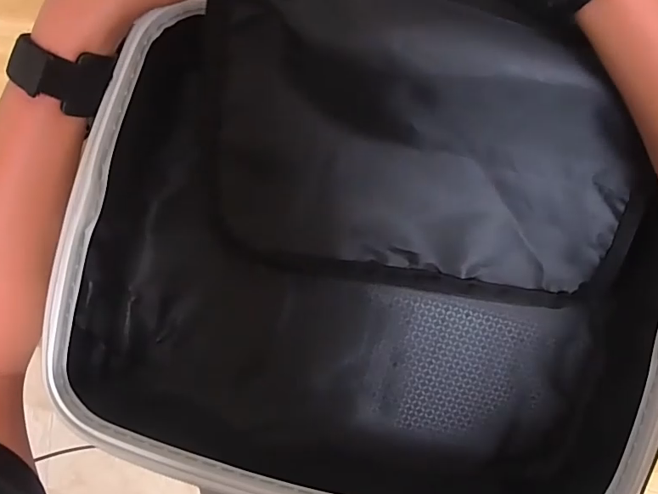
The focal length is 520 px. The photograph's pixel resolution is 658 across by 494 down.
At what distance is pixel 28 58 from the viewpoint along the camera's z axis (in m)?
0.22

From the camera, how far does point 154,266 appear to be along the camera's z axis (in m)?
0.31

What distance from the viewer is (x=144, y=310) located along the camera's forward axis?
0.31 metres

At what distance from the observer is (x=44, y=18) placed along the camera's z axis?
22.4cm

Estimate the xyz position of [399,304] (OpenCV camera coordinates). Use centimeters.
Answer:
(4.3, 3.5, 31.3)

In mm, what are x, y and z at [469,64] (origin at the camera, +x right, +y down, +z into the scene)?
(74, -94, 255)

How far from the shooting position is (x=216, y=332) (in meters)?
0.32

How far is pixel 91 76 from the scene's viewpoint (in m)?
0.24

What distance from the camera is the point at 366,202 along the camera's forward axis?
0.31 meters

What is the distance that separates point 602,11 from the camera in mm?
188

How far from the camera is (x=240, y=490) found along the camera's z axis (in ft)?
0.78

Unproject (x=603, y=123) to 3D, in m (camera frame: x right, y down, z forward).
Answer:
(0.155, -0.067, 0.258)
